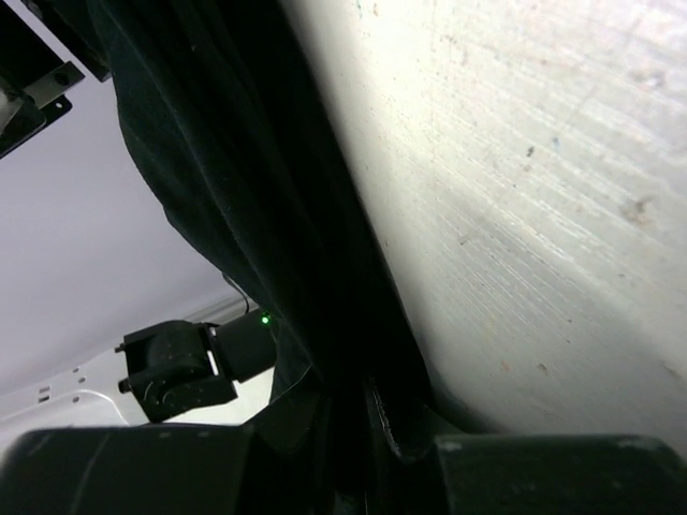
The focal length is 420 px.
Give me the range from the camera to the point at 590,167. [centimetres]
4.1
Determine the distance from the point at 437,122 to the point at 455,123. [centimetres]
0.4
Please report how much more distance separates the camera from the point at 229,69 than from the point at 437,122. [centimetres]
2.9
